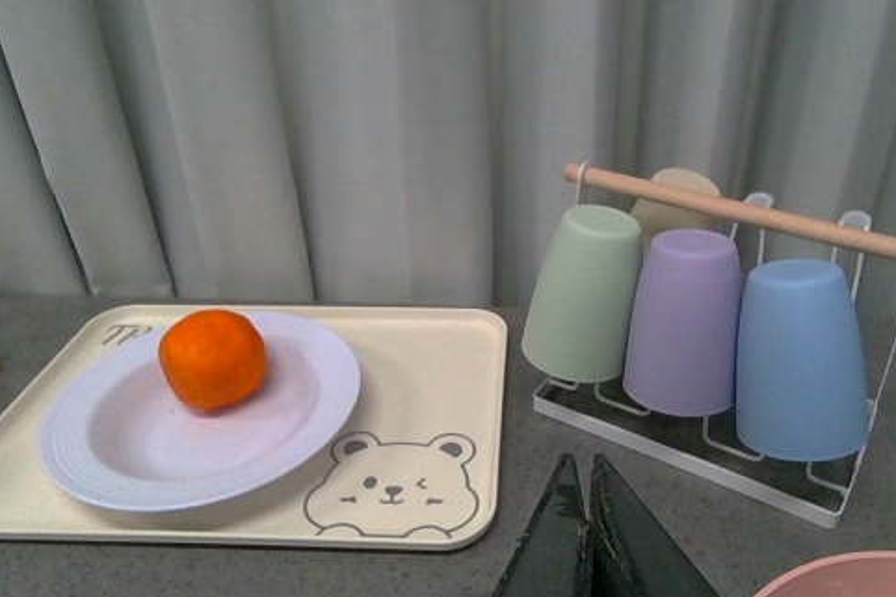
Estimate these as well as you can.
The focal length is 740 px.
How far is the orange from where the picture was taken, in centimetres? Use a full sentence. From the lens, the orange is about 54.6 centimetres away.
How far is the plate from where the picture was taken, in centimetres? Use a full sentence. From the lens, the plate is about 52.1 centimetres away.
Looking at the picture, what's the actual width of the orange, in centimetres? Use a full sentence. To grasp the orange, the gripper must open about 7.5 centimetres.
